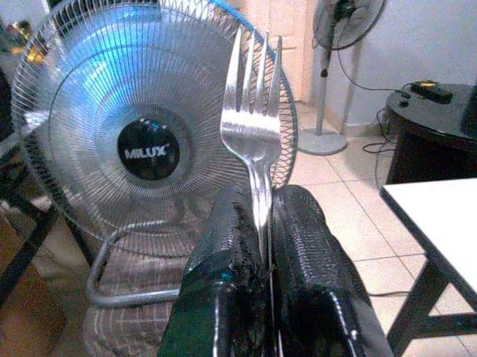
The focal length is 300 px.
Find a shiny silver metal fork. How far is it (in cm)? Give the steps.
Location: (249, 129)
Edges: (226, 147), (280, 147)
Size in the image = 280 - 226 = 54 px
True size ~ 2.2 cm
Depth = focal length * true size / size in the image = 300 * 2.2 / 54 = 12.2 cm
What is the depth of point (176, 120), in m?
0.372
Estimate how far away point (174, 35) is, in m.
0.346
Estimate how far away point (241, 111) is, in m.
0.124
